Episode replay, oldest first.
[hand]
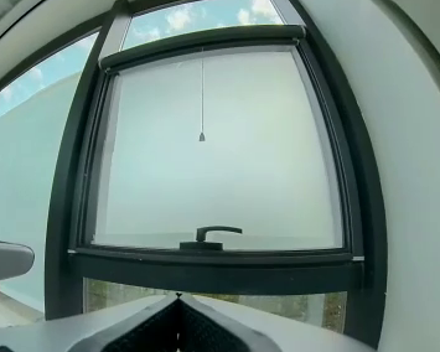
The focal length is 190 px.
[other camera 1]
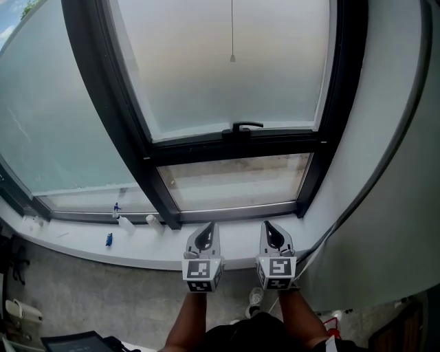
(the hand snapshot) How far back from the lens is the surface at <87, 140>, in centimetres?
about 55.8 cm
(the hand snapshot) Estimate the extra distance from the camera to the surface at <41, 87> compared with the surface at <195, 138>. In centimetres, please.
about 23.6 cm
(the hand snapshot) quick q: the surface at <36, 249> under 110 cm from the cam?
yes
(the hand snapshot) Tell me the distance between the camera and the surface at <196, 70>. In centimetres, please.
about 72.7 cm
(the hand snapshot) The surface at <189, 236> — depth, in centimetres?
about 51.7 cm
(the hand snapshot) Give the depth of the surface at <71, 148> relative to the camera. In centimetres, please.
about 51.8 cm
